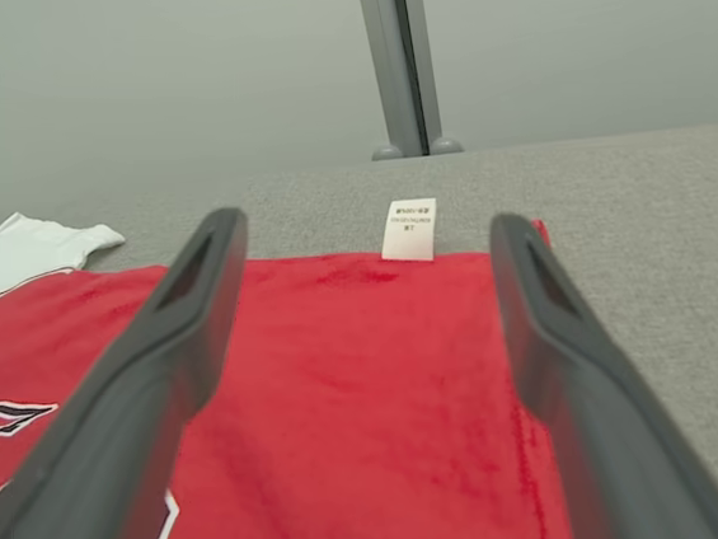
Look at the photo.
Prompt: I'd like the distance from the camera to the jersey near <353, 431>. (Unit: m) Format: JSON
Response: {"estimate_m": 0.234}

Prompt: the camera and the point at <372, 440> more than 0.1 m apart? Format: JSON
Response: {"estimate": true}

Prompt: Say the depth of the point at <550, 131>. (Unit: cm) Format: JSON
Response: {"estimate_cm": 68.0}

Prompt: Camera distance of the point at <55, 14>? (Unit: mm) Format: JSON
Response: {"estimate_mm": 699}

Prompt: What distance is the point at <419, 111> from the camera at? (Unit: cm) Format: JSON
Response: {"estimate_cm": 70.9}

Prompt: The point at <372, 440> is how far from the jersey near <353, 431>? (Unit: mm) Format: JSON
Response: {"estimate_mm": 8}

